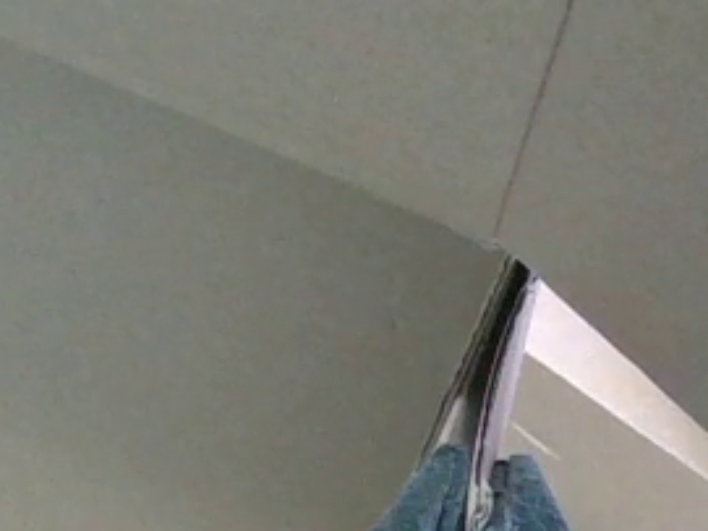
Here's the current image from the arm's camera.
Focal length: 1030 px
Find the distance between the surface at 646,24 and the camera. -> 9.7 cm
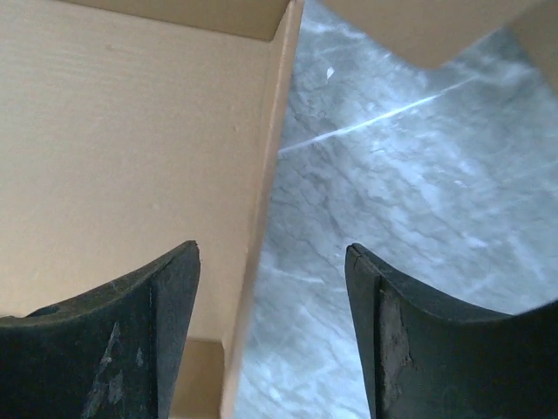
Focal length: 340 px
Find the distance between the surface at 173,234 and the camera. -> 20.3 cm
